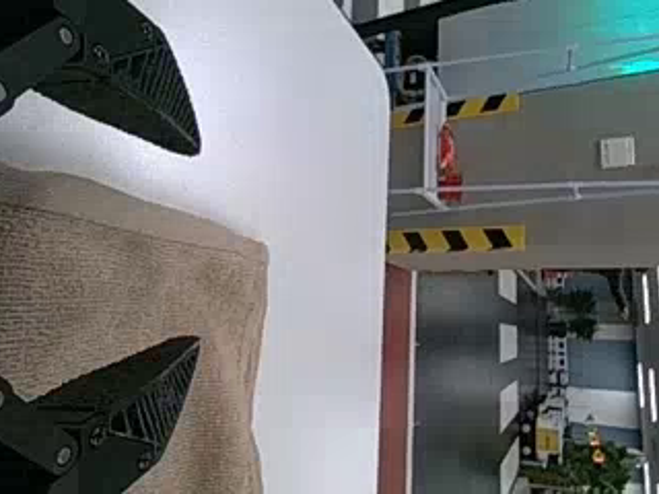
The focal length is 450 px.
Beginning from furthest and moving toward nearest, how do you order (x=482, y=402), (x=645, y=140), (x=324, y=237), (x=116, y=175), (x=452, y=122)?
(x=482, y=402) → (x=452, y=122) → (x=645, y=140) → (x=324, y=237) → (x=116, y=175)

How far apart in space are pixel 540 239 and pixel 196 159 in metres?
1.825

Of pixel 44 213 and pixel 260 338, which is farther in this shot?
pixel 260 338

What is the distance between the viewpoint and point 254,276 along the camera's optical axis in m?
0.267

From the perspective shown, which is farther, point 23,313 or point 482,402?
point 482,402

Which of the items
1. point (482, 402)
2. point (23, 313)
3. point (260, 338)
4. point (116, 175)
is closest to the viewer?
point (23, 313)

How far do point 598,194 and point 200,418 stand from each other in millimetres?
1732

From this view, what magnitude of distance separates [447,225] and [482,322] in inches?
136.27

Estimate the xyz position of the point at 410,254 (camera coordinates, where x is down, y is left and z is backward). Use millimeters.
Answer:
(35, -405, -2179)

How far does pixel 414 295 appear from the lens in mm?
3059

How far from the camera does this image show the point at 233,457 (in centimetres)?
23.5

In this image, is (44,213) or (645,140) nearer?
(44,213)

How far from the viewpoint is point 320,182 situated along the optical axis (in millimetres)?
370

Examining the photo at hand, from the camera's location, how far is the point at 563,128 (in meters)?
1.816

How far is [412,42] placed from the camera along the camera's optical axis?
2310 mm

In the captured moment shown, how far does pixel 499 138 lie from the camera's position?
6.383ft

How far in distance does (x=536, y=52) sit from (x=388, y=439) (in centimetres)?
216.9

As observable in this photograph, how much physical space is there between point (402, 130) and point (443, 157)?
0.440 m

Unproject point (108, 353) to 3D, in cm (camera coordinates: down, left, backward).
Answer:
(4.5, 9.4, -19.8)

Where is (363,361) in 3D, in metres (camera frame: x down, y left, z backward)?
(0.109, -0.033, -0.424)

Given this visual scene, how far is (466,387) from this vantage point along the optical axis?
427.6 centimetres

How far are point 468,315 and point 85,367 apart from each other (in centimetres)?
457.6

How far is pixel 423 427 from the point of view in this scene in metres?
3.107
